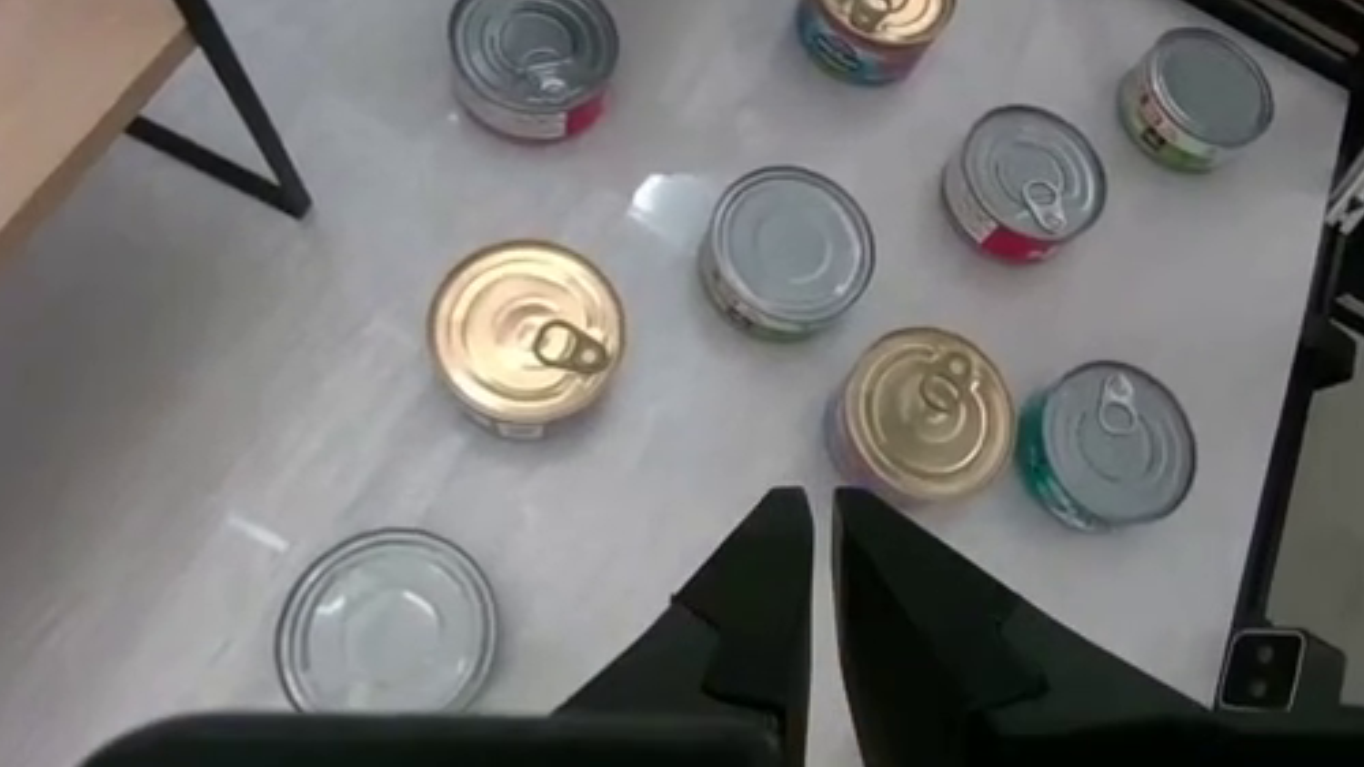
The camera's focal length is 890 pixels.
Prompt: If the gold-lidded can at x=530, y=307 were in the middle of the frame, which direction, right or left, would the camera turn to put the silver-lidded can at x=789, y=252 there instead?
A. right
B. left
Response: A

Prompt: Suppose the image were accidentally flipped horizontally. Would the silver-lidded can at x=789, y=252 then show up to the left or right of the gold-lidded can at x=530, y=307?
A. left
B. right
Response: A

